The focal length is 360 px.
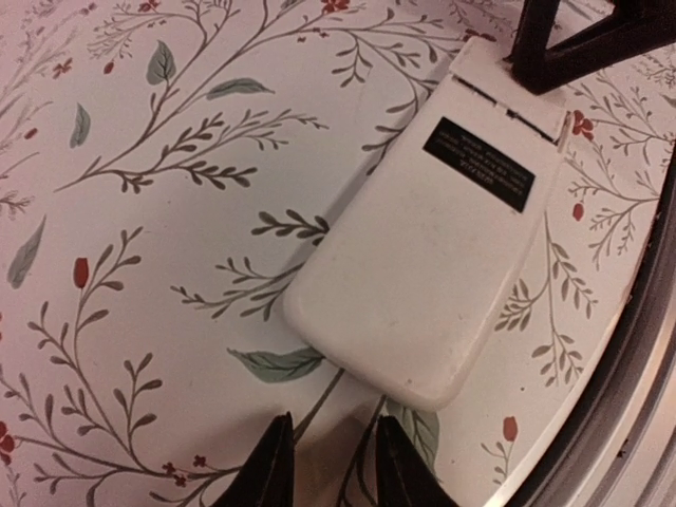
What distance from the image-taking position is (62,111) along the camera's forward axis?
12.7cm

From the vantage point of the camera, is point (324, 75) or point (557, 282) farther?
point (324, 75)

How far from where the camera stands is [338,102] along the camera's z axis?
0.428ft

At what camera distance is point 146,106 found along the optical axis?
12.8 cm

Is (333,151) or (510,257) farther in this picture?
(333,151)

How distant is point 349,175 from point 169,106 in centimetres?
7.9

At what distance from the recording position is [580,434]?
101mm

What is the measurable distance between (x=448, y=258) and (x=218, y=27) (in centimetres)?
14.5

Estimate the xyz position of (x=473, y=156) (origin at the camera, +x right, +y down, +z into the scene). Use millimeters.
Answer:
(44, -29, 105)

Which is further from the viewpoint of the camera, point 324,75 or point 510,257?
point 324,75

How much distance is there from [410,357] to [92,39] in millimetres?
213

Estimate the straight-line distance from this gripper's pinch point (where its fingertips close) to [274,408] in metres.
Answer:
0.020

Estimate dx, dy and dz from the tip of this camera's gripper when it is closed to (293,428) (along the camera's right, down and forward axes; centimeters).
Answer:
(-1.3, 0.1, 0.3)

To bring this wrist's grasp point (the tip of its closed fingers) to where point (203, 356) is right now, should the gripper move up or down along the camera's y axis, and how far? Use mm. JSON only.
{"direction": "up", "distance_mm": 19}

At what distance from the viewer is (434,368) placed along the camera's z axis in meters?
0.086

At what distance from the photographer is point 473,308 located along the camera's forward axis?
91 millimetres

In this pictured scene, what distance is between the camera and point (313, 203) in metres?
0.118

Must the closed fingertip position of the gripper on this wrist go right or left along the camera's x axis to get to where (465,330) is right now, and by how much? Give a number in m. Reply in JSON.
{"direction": "right", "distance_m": 0.034}

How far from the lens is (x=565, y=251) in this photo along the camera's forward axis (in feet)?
0.385

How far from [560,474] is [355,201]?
0.122 m

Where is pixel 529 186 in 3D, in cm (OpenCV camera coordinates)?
(6.3, -2.0, 10.4)

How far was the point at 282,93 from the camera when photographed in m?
0.131

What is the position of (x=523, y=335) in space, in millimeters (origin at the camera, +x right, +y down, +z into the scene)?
(63, 29, 108)

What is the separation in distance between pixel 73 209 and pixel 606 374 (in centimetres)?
21.7

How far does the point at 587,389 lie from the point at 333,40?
177 millimetres
